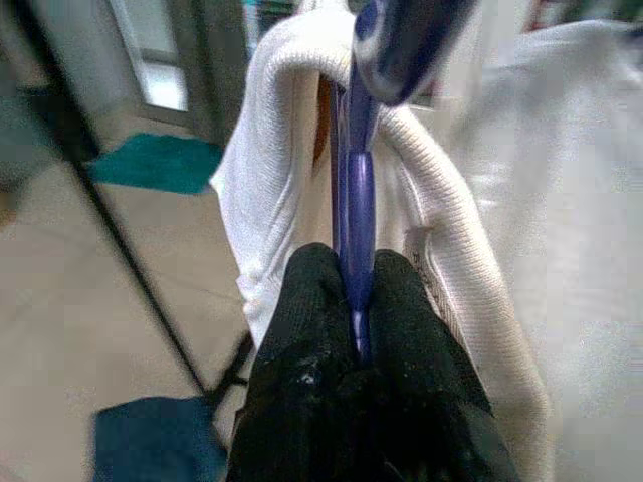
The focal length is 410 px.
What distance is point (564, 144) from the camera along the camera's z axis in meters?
0.28

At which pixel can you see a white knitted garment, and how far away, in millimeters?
[442, 171], 86 millimeters

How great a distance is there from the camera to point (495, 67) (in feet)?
0.99

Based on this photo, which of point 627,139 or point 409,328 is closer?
point 409,328

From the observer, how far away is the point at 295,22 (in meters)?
0.09

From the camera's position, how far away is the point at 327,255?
86 mm

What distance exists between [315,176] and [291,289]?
2.20 inches

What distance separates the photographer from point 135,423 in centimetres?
84.6

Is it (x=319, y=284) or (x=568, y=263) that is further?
(x=568, y=263)

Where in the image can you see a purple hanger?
[354,202]

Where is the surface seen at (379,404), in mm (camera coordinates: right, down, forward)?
(9, 25, 61)

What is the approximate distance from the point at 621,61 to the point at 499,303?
233mm

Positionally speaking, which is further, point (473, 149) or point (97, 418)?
point (97, 418)

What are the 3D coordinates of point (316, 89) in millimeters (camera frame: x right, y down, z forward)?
(-1, -37, 101)

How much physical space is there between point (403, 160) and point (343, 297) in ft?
0.11

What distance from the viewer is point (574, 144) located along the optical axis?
27.2 cm

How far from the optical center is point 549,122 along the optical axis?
281 mm

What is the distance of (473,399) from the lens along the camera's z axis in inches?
2.42

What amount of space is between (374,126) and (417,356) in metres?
0.04
